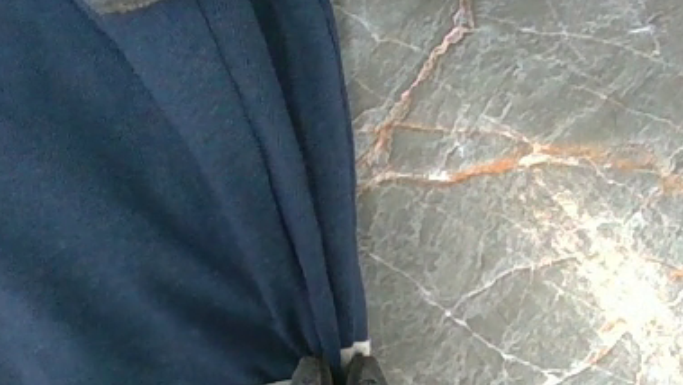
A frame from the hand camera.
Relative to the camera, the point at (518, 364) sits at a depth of 15 centimetres.
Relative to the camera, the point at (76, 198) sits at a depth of 15 centimetres.
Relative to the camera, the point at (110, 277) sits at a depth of 15 centimetres.
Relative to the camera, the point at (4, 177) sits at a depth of 15 centimetres.
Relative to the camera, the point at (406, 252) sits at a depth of 15 centimetres.
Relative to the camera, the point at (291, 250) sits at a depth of 15 centimetres.
